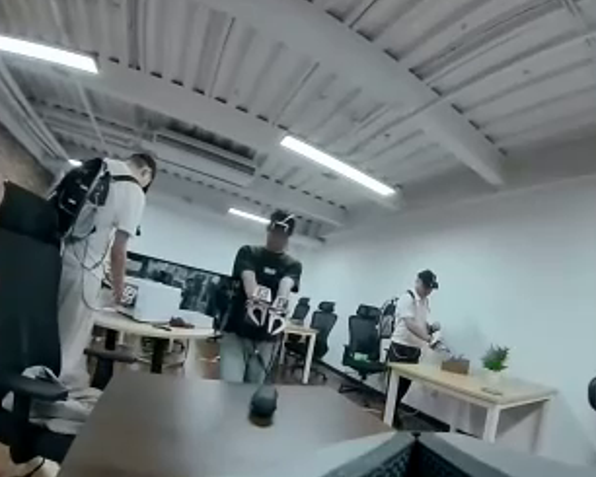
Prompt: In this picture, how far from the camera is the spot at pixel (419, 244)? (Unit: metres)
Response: Looks like 3.39 m.

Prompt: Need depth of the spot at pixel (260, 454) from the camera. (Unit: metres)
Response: I'd say 0.55 m.

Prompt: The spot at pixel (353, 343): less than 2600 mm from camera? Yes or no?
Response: No

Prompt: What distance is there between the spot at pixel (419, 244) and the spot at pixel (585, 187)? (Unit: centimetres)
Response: 200 cm

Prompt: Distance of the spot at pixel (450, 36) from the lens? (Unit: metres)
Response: Depth: 1.63 m.

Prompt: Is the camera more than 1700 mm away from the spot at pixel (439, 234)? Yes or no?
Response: Yes

